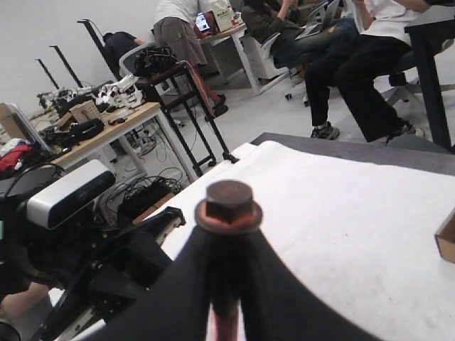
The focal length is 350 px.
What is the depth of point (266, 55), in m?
2.77
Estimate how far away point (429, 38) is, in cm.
125.2
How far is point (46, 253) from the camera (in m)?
0.31
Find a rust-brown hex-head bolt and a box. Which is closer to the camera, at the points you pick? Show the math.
Rust-brown hex-head bolt: at (229, 211), depth ≈ 9.8 cm
Box: at (444, 236), depth ≈ 42.2 cm
Depths: 9.8 < 42.2
Closer to the camera: rust-brown hex-head bolt
